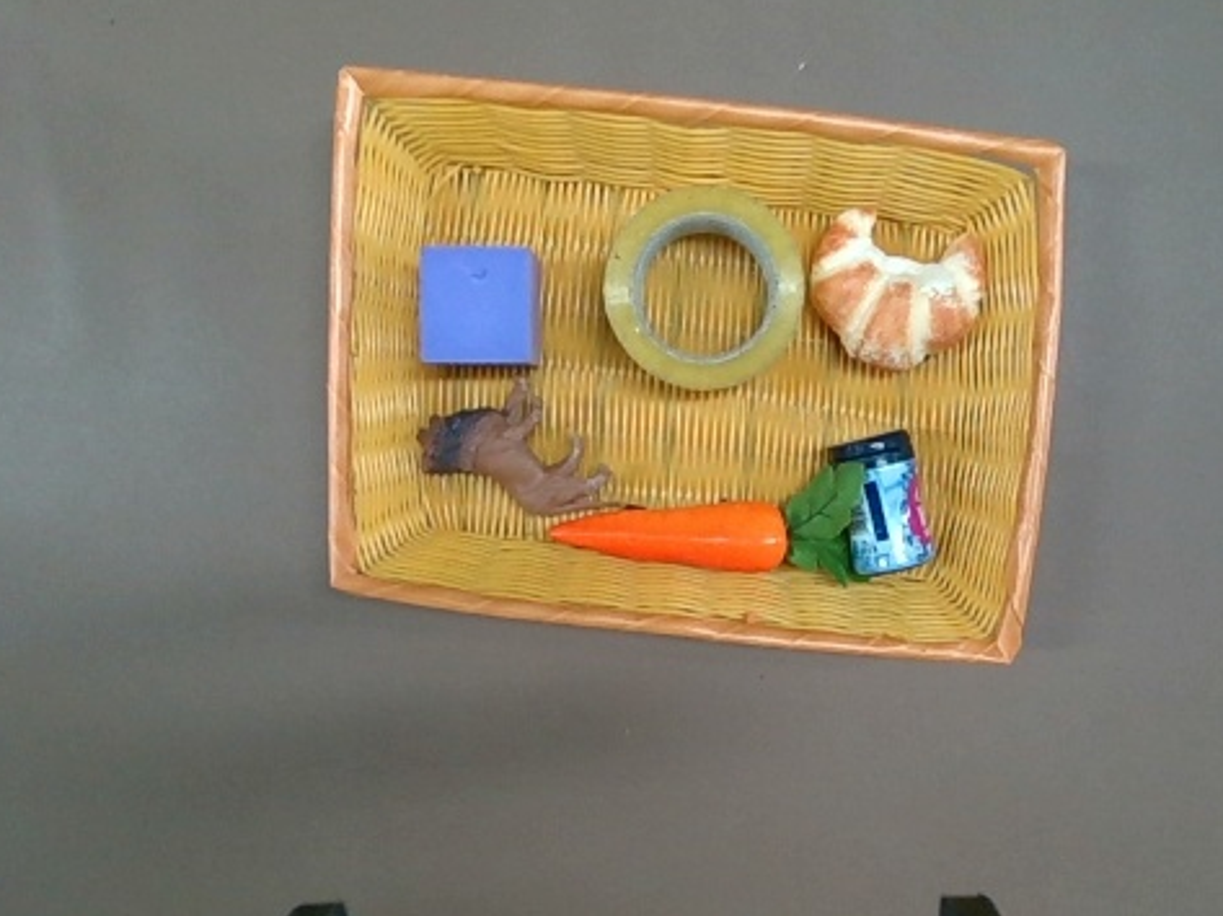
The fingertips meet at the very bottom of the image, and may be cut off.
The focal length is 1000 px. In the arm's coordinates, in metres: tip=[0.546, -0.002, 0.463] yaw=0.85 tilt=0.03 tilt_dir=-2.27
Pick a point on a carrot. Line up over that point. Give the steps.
Carrot: at (717, 534)
Going straight down, the gripper lands at: (710, 565)
Error right in the image ~ 0.005 m
Error up in the image ~ 0.019 m
Image right, in the arm's axes = (cos(yaw), sin(yaw)) = (cos(0.85), sin(0.85)) = (0.660, 0.751)
Image up, in the arm's axes = (-sin(yaw), cos(yaw)) = (-0.751, 0.660)
Move = error right * image right + error up * image up = 0.005 * (0.660, 0.751) + 0.019 * (-0.751, 0.660) = (-0.011, 0.016) m
Goal = tip + move = (0.546, -0.002) + (-0.011, 0.016) = (0.535, 0.014) m
Distance to move = sqrt((-0.011)**2 + 0.016**2) = 0.019 m
Lined up before moving (within 0.02 m)? 0.019 < 0.02, so yes
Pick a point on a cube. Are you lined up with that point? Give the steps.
Cube: at (482, 288)
Going straight down, the gripper lands at: (710, 565)
Error right in the image ~ -0.119 m
Error up in the image ~ 0.157 m
Image right, in the arm's axes = (cos(yaw), sin(yaw)) = (cos(0.85), sin(0.85)) = (0.660, 0.751)
Image up, in the arm's axes = (-sin(yaw), cos(yaw)) = (-0.751, 0.660)
Move = error right * image right + error up * image up = -0.119 * (0.660, 0.751) + 0.157 * (-0.751, 0.660) = (-0.196, 0.014) m
Goal = tip + move = (0.546, -0.002) + (-0.196, 0.014) = (0.350, 0.012) m
Distance to move = sqrt((-0.196)**2 + 0.014**2) = 0.196 m
Lined up (within 0.02 m)? 0.196 >= 0.02, so no
